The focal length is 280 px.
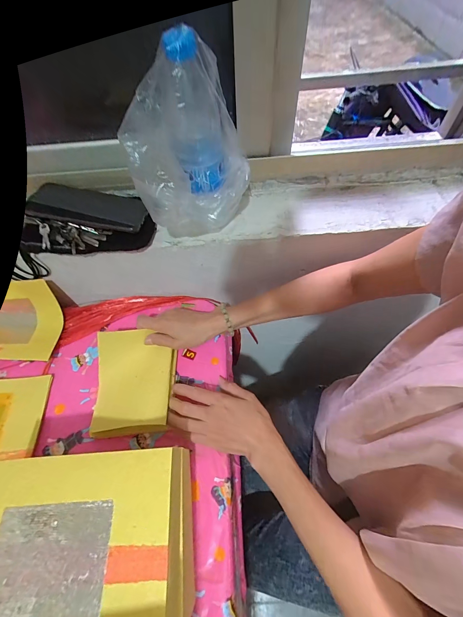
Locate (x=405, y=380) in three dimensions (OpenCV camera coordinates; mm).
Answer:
(149, 62, 240)

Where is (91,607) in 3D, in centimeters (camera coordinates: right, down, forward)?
(-11.5, 24.6, 23.1)

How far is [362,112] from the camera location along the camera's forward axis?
3.877ft

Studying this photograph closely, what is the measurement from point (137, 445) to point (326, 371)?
74.3 cm

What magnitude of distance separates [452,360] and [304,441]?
0.390 metres

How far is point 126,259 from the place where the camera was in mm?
463

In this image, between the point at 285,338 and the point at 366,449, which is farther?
the point at 285,338

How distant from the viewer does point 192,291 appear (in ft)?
1.794

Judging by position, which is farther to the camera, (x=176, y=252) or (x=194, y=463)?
(x=176, y=252)

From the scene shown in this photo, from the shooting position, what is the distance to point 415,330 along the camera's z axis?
0.275m

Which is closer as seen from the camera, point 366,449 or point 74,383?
point 366,449

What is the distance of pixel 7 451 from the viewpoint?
405 millimetres

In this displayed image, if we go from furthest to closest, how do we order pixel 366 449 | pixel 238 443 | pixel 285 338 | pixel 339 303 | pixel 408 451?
pixel 285 338, pixel 339 303, pixel 238 443, pixel 366 449, pixel 408 451

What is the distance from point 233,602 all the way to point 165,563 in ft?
0.492

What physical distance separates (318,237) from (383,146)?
0.298 m

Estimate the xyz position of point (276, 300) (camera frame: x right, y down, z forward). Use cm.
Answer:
(6.8, -1.3, 42.4)

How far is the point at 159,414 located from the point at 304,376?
72.6 cm

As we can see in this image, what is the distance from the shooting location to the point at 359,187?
0.468m

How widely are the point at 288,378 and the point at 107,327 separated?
70.8 centimetres

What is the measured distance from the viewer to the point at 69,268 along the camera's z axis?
47.3cm

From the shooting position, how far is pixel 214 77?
1.027 ft

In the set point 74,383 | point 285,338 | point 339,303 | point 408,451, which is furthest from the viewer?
point 285,338

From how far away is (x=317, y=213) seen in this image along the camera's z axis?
449 millimetres
